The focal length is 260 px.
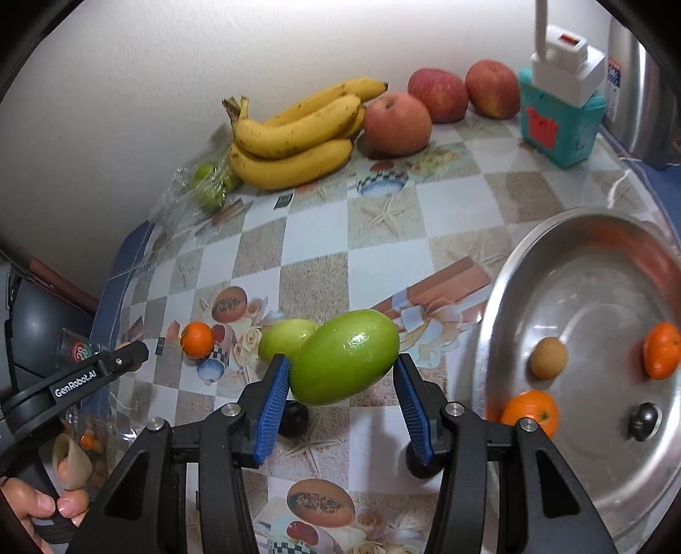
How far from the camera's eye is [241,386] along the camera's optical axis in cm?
20.8

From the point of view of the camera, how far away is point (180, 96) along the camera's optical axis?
0.926 feet

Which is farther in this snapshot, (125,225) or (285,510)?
(125,225)

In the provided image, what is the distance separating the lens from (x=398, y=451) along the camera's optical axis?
143 millimetres

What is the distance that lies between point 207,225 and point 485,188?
357 millimetres

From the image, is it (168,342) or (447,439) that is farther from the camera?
(168,342)

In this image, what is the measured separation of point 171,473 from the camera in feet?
0.17

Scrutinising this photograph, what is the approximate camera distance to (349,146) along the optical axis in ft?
0.83

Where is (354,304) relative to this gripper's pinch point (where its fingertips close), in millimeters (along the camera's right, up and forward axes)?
(10, 28, 68)

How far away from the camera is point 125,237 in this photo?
569 millimetres

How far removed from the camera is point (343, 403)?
0.561 feet

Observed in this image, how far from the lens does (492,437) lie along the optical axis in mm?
65

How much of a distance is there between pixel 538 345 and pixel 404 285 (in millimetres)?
105

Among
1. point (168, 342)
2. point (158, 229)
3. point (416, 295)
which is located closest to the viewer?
point (416, 295)

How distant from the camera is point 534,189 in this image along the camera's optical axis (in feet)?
0.57

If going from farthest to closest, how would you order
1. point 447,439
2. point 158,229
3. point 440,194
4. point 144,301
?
point 158,229
point 144,301
point 440,194
point 447,439

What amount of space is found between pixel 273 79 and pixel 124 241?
620mm

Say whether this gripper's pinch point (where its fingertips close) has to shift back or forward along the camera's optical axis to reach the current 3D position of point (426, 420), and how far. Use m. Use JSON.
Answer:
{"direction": "back", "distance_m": 0.056}

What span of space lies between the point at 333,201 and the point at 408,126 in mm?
109

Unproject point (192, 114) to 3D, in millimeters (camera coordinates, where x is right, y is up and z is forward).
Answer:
(-252, 306, 318)

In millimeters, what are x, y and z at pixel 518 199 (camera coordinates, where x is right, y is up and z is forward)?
(154, 80, 176)

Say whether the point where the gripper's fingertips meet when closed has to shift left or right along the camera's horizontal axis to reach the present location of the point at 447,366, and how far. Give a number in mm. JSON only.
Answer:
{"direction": "right", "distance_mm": 69}

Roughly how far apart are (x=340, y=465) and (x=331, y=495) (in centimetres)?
2.6

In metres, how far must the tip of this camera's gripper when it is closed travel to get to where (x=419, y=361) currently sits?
0.06

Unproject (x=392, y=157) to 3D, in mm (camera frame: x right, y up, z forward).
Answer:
(58, 148, 253)

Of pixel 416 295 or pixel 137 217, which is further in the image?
pixel 137 217
